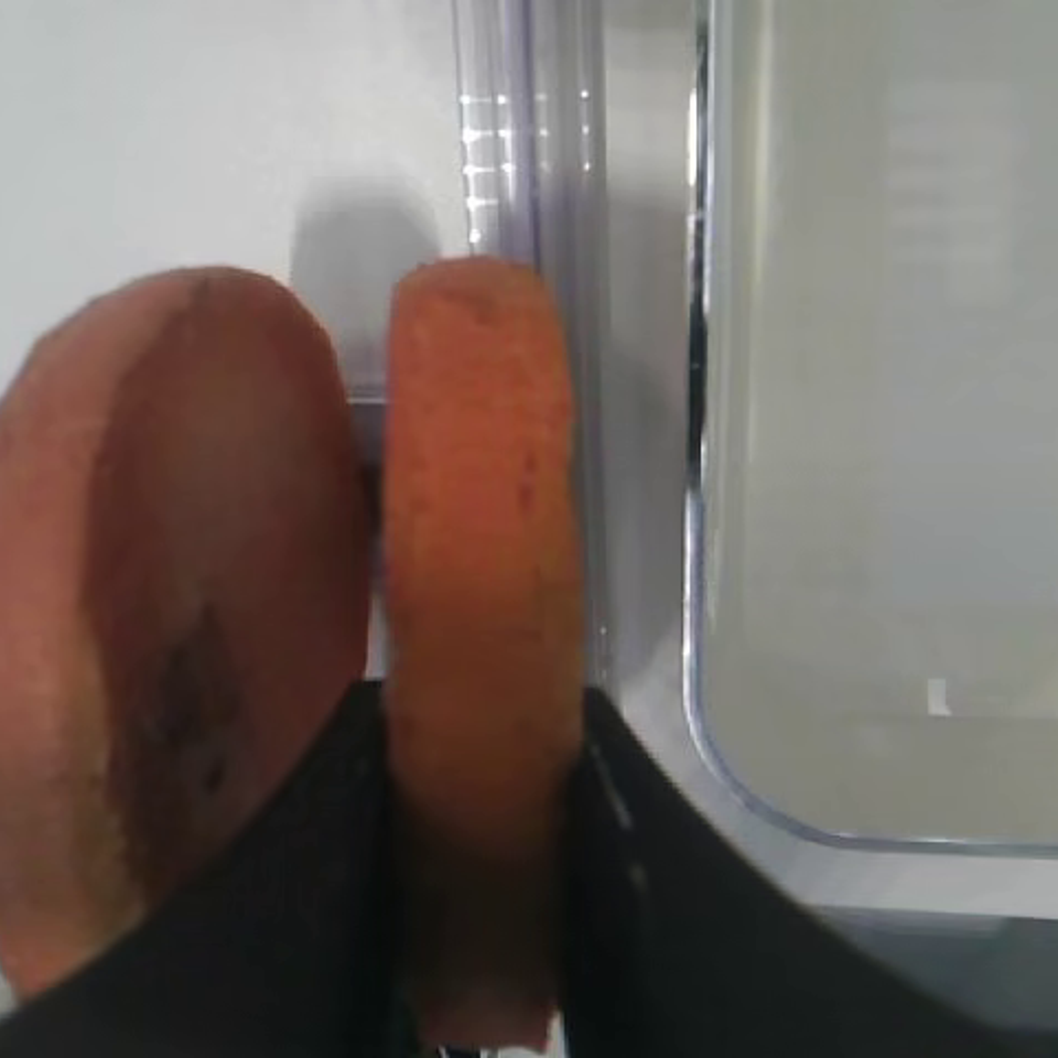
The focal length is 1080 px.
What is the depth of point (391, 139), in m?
0.17
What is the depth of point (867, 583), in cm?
18.6
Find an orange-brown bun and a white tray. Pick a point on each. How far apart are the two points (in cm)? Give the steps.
Orange-brown bun: pixel (481, 488), depth ≈ 9.3 cm
White tray: pixel (911, 397), depth ≈ 17.4 cm
Gap in the image plane ≈ 7.1 cm
Depth gap = 17.4 - 9.3 = 8.1 cm
Total distance = sqrt(gap in the image plane^2 + depth gap^2) = sqrt(7.1^2 + 8.1^2) = 10.8 cm
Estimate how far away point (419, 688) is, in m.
0.09
